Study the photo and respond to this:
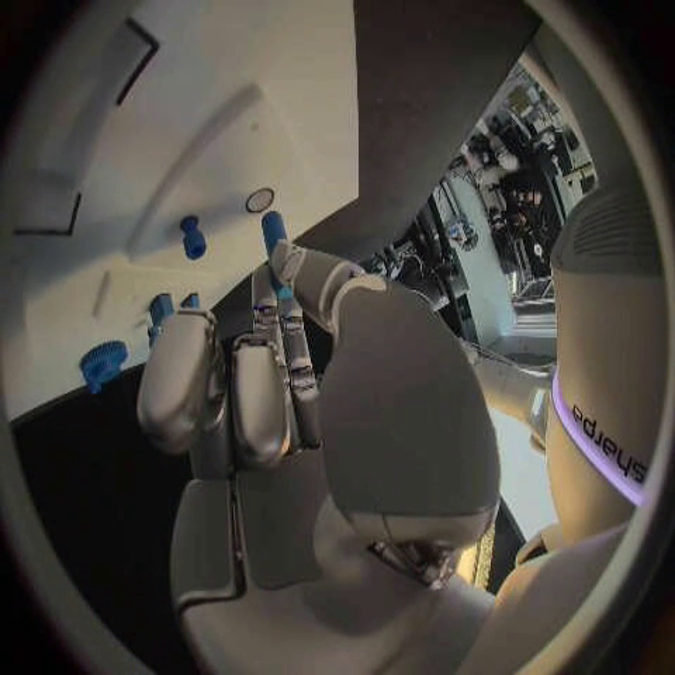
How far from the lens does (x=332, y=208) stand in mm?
202

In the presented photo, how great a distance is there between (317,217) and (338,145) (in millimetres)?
88

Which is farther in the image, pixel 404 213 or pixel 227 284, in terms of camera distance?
pixel 404 213

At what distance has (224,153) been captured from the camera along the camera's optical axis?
0.230 ft

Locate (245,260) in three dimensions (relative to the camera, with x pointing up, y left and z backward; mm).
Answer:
(67, 98, -189)

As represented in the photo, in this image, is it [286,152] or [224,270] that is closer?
[286,152]

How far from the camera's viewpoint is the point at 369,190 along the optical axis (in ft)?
0.667

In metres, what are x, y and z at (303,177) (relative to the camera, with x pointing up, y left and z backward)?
(0.100, 0.024, -0.128)

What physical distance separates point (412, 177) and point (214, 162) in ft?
0.842

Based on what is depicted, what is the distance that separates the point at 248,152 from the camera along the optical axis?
80 millimetres

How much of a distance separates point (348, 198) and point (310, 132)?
0.115m

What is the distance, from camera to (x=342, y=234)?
0.297m

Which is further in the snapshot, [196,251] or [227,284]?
[227,284]

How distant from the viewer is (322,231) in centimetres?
24.7

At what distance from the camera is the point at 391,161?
0.164 metres

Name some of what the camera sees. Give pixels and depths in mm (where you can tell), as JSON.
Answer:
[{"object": "small round socket", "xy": [258, 198], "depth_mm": 116}, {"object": "small blue cylindrical peg", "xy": [274, 232]}]

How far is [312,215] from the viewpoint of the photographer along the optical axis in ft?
0.627

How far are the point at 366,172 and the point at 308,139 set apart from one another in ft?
0.295
